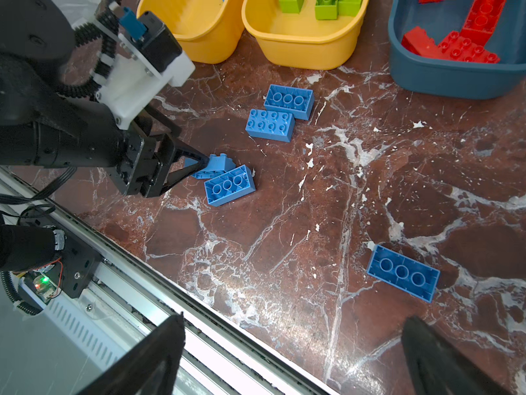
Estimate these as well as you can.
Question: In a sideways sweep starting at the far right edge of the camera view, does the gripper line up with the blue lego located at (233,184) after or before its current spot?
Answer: After.

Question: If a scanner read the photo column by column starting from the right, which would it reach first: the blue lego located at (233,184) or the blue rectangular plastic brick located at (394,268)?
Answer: The blue rectangular plastic brick.

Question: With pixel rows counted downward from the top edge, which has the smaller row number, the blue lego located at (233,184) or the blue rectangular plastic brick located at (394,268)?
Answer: The blue lego.

